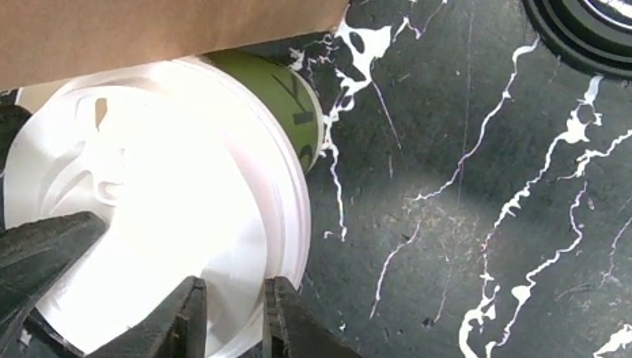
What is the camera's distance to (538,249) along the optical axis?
9.80 inches

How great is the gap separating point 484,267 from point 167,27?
0.568ft

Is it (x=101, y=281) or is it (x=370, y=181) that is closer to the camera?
(x=101, y=281)

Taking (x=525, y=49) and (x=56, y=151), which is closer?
(x=56, y=151)

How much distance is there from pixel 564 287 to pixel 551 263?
1.2 cm

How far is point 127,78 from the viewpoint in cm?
15.3

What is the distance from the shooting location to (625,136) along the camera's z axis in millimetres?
232

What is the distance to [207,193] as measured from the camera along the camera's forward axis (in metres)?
0.146

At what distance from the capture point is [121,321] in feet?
0.527

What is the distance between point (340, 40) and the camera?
0.863 ft

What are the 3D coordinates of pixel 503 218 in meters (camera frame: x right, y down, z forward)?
(0.077, 0.017, 0.252)

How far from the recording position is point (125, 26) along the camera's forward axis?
0.131 meters

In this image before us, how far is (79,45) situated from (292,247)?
2.81 inches

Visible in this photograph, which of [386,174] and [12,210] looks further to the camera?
[386,174]

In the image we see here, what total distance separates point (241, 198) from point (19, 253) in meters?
0.053

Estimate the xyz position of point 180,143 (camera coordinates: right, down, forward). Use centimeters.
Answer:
(-3.4, -0.9, 14.6)

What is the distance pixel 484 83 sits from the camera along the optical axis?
0.246 m

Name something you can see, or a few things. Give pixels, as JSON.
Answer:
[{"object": "green takeout coffee", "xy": [288, 104]}]
